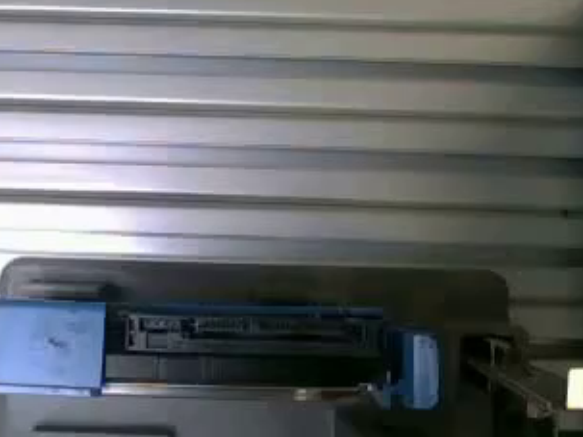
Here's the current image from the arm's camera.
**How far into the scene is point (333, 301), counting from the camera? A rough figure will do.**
Roughly 13 in from the viewpoint.

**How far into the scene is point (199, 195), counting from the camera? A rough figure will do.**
Roughly 13 in from the viewpoint.

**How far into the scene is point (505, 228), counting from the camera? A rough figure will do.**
Roughly 14 in from the viewpoint.

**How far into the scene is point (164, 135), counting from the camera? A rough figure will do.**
Roughly 13 in from the viewpoint.

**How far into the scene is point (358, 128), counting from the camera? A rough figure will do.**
Roughly 14 in from the viewpoint.

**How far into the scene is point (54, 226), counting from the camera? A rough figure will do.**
Roughly 13 in from the viewpoint.

